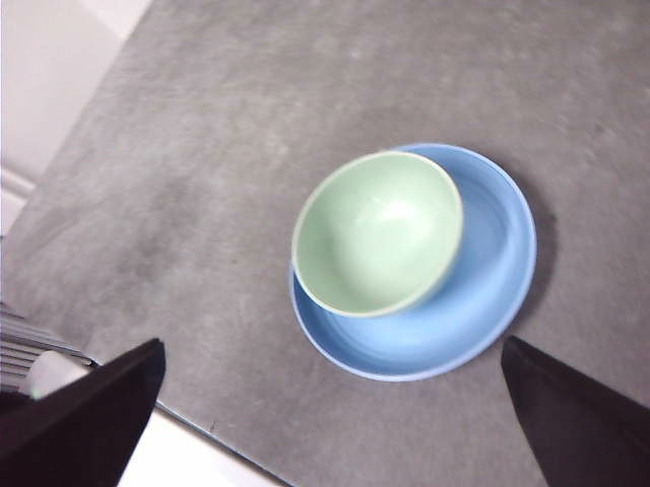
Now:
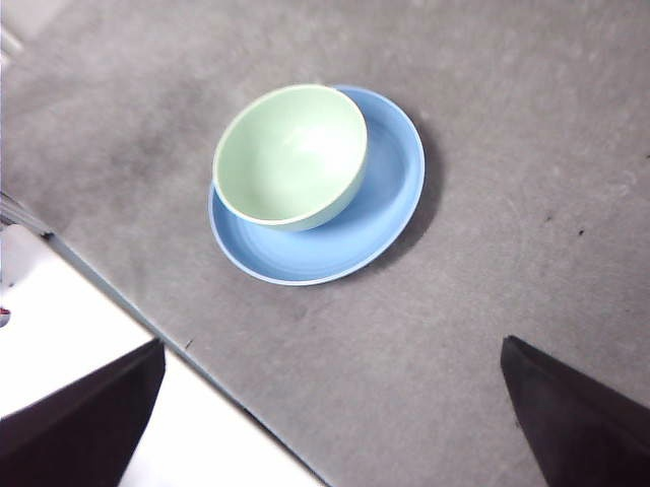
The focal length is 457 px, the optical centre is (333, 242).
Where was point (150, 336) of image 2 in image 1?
[176, 427]
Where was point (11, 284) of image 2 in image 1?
hidden
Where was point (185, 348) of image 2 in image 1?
[209, 430]
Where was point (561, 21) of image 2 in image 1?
[486, 32]
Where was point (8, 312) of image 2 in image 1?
hidden
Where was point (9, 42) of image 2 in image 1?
[28, 189]
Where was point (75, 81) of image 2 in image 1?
[78, 208]
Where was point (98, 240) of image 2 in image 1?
[117, 347]
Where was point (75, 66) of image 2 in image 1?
[76, 195]
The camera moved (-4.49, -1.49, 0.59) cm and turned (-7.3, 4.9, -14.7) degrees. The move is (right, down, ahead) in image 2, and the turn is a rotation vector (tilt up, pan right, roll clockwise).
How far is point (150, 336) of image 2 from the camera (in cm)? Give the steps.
Same point in image 1: (176, 427)
Lens distortion: small
Corrected for the turn = (176, 427) rotated by (7.3, -4.9, 14.7) degrees = (103, 318)
Disparity in x = 103 - 150 = -47 px
Pixels from centre = 103 - 333 = -230 px
Depth = (focal length * move right - pixels from centre * move ahead) / disparity = (457 * (-4.49) - (-230) * 0.59) / (-47) = (-2051.93 - (-135.7)) / (-47) = -1916.23 / (-47) = 40.8 cm
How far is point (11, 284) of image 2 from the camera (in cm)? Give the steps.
Same point in image 1: hidden, so can't triangulate
Estimated depth: about 48.4 cm
